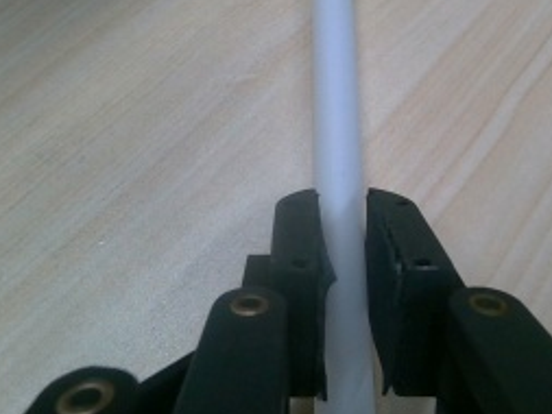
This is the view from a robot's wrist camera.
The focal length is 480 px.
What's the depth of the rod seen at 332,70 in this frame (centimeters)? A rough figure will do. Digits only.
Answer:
13
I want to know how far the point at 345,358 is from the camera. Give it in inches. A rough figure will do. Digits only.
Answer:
3
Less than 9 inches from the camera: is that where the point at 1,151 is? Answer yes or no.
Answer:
yes
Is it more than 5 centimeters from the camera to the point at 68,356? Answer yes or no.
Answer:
yes
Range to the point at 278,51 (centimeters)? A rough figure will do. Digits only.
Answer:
14
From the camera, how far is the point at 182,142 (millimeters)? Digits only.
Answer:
129
